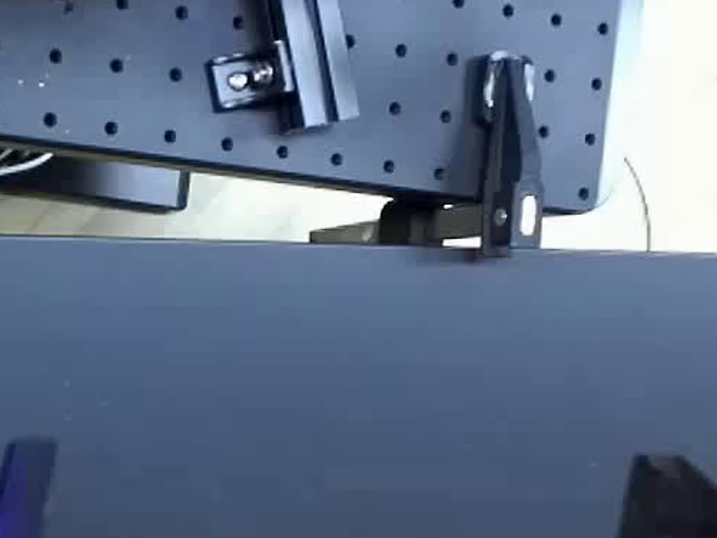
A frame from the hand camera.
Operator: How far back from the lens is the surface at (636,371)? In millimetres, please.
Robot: about 652 millimetres
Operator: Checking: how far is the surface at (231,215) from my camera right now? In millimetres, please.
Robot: about 1288 millimetres
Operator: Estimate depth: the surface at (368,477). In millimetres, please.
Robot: about 579 millimetres
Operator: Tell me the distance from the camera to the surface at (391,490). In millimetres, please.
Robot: about 585 millimetres
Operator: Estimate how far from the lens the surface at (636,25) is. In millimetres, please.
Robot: about 648 millimetres
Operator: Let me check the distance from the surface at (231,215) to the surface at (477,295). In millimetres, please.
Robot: about 720 millimetres
